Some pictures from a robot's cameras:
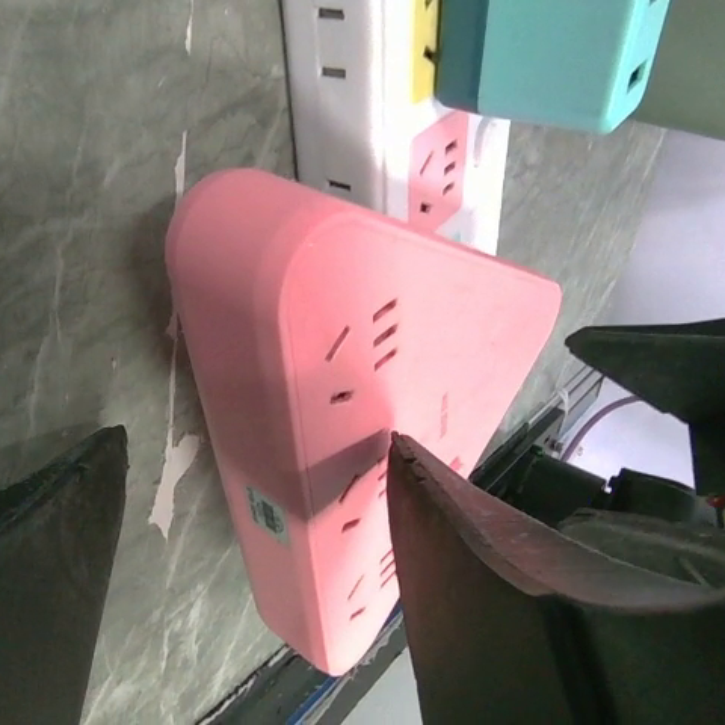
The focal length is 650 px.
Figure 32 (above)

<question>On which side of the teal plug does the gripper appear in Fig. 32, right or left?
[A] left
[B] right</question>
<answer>A</answer>
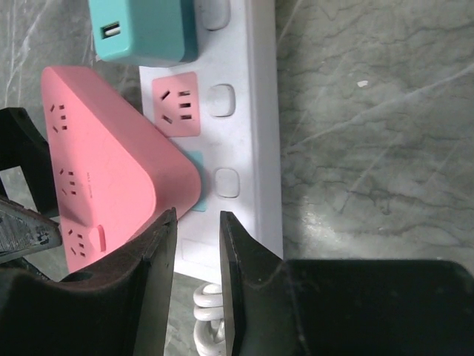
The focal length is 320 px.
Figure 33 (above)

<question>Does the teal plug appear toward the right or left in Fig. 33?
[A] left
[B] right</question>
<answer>A</answer>
